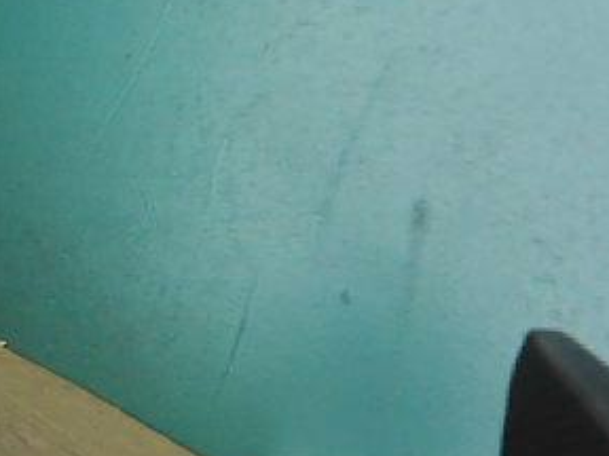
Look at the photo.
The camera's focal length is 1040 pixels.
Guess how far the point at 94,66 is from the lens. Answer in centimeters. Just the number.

37.1

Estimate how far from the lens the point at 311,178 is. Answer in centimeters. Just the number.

36.1

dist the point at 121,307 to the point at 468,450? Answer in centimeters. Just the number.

12.3

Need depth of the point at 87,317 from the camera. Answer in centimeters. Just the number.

36.3

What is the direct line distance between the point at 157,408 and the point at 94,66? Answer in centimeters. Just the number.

12.3

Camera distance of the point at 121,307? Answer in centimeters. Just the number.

36.2

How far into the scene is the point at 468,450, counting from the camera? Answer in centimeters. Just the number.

34.8

